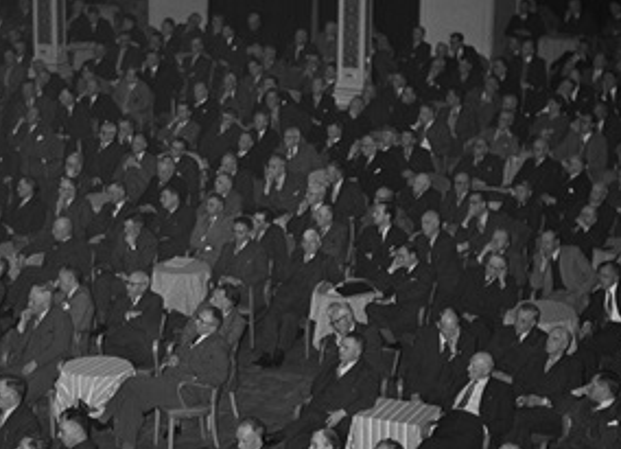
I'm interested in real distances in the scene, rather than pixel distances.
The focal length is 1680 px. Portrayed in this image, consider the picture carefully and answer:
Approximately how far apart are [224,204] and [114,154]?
331 centimetres

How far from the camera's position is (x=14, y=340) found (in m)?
13.8

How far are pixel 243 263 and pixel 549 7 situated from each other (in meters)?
13.3

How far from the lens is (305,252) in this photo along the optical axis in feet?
50.9

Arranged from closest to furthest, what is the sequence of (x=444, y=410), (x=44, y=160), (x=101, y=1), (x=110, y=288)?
(x=444, y=410) < (x=110, y=288) < (x=44, y=160) < (x=101, y=1)

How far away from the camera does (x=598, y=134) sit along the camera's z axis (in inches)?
746

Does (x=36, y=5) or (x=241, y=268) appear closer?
(x=241, y=268)

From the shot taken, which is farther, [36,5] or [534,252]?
[36,5]

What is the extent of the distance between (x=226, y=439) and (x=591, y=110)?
8380 mm

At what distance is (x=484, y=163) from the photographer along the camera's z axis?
18.5 m

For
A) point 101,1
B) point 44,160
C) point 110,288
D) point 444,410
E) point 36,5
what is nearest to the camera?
point 444,410

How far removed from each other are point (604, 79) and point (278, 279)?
23.1ft

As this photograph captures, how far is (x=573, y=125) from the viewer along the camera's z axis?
19.1 metres

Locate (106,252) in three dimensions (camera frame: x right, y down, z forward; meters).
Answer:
(-1.98, 0.28, 16.19)

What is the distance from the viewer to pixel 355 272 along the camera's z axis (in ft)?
52.8

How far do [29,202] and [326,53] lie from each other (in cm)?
901

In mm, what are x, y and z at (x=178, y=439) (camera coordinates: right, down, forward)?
(-1106, 1794, 13949)

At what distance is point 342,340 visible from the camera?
1293cm

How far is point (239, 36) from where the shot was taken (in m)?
29.8

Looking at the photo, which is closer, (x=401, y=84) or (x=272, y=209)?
(x=272, y=209)

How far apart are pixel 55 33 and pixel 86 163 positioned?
5.78 metres

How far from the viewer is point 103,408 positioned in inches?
520

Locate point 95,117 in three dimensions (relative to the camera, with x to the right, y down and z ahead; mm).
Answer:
(-2765, -1378, 21441)
